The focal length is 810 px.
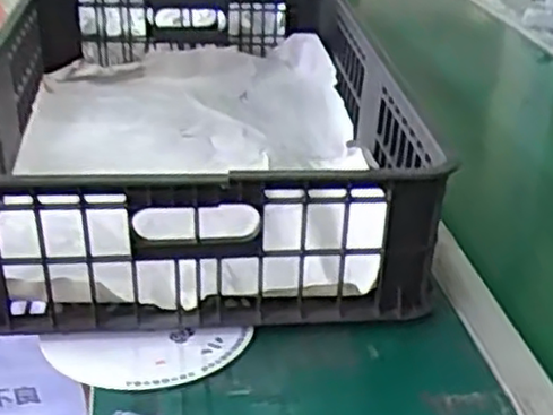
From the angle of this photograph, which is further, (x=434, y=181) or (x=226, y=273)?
(x=226, y=273)

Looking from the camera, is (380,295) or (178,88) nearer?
(380,295)

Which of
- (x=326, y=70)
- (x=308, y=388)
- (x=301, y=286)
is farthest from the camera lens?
(x=326, y=70)

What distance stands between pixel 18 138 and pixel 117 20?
0.789 ft

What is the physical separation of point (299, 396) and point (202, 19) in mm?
663

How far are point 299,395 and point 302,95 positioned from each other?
551mm

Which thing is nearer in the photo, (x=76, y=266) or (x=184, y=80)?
(x=76, y=266)

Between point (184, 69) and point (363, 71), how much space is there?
0.956ft

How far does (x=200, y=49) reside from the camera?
1102 mm

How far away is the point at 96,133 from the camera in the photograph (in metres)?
0.965

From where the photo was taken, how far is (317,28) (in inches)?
43.08

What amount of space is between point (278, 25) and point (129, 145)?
29.0 cm

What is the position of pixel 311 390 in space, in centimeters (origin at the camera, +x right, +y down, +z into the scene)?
(2.6, 13.4, 58.9)

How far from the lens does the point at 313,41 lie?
106.9 centimetres

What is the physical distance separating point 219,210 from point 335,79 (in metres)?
0.488

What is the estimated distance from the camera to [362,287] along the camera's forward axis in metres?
0.662

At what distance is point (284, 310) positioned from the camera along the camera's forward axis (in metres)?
0.662

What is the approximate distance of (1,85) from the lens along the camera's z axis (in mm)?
883

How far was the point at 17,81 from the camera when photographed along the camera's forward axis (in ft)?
2.898

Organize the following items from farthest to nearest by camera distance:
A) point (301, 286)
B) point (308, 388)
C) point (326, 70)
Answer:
point (326, 70)
point (301, 286)
point (308, 388)

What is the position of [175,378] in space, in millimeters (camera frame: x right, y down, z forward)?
(-74, 125, 593)

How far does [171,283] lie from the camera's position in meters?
0.664

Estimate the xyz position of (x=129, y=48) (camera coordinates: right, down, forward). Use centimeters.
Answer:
(-19.3, -20.8, 109.6)
